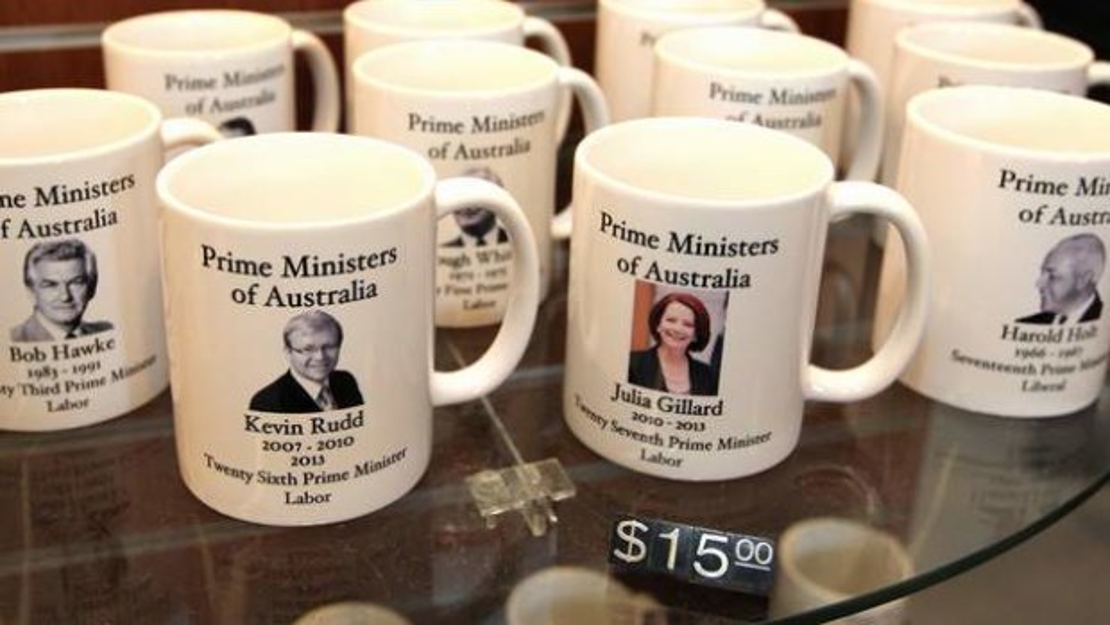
Operator: please estimate depth for the mug rim @ <290, 226>
(A) 609 mm
(B) 282 mm
(C) 1318 mm
Robot: (A)
Operator: Can you tell me whether the mug rim @ <290, 226> or the price tag is the bigger object?
(A) the price tag
(B) the mug rim
Robot: (B)
Operator: Give the depth of the price tag relative to the camera.
(A) 1072 mm
(B) 1808 mm
(C) 636 mm
(D) 377 mm
Robot: (C)
